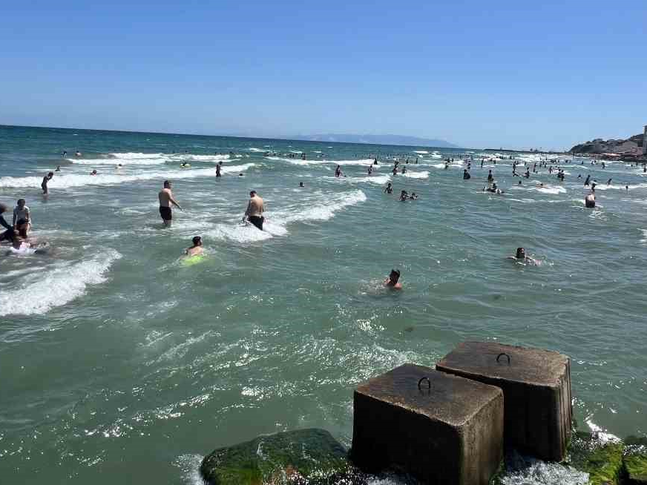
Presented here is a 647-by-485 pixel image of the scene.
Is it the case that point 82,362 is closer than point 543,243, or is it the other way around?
point 82,362

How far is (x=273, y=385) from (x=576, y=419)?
3533 millimetres

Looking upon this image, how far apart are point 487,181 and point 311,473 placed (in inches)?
1826

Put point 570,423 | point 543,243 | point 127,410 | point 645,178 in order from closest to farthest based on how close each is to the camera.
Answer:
1. point 570,423
2. point 127,410
3. point 543,243
4. point 645,178

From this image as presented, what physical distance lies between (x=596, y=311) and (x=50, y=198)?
900 inches

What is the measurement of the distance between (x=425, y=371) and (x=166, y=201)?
14.7m

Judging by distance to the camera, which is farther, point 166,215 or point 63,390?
point 166,215

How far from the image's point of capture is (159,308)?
9.81m

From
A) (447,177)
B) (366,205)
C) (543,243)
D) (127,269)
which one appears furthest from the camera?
(447,177)

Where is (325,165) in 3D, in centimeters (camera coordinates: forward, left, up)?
(7004, -38, 1017)

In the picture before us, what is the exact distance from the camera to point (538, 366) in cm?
506

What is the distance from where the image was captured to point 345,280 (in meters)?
12.2

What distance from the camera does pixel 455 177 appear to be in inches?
2112

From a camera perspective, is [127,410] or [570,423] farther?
[127,410]

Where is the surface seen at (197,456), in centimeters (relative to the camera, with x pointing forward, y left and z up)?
(551, 118, -200)

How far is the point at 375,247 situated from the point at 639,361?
9.02 metres

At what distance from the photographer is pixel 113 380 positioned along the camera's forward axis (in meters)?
7.04

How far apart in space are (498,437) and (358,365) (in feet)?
10.3

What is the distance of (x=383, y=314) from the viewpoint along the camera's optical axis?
32.4ft

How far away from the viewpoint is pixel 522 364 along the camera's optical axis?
201 inches

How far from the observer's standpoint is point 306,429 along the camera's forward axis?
5428 mm

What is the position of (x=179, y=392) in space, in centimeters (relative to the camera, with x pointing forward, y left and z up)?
(676, 168, -174)

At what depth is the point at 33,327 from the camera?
8723mm
